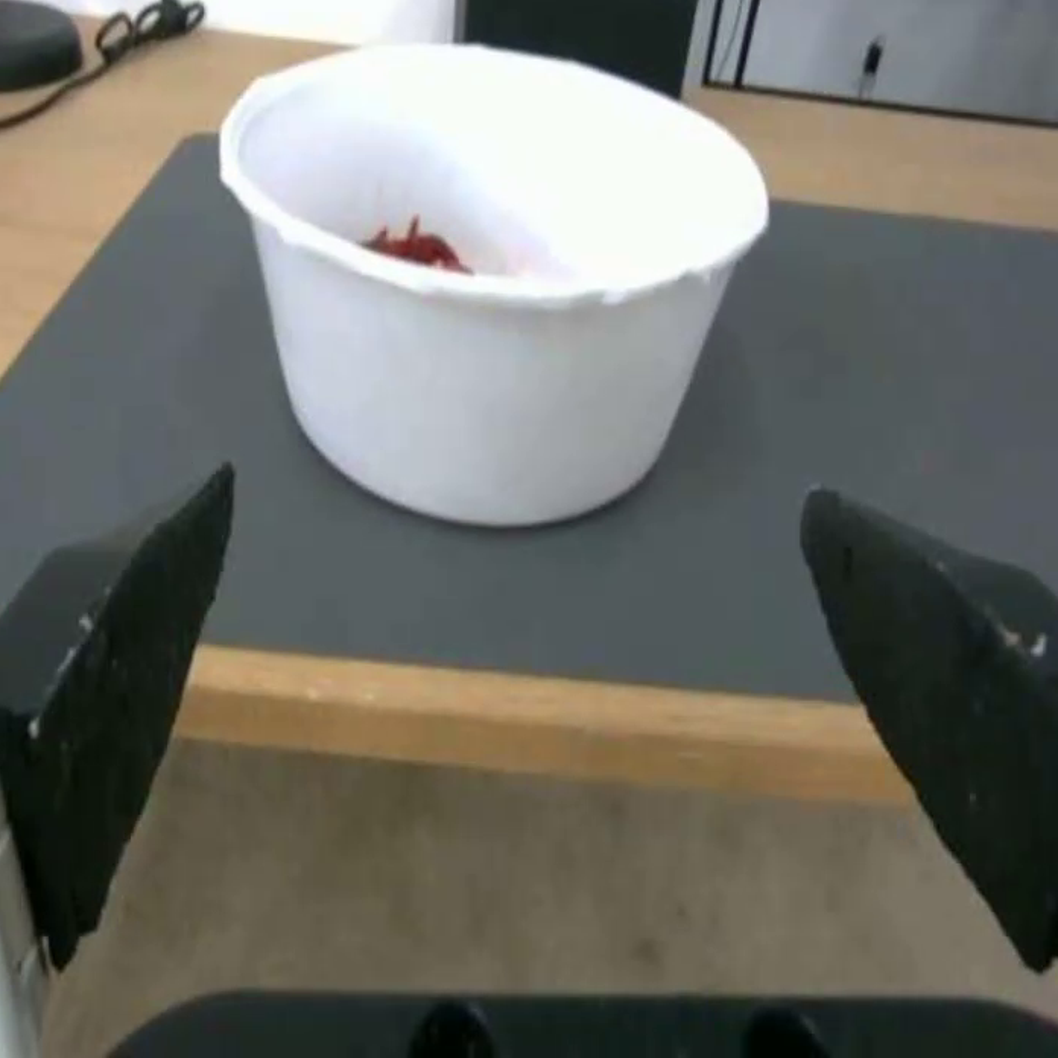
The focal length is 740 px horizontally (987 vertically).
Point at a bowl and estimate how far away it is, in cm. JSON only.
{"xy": [506, 394], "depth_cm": 25.8}
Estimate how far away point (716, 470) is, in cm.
34.3
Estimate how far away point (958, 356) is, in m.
0.433
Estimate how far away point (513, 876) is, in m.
1.088
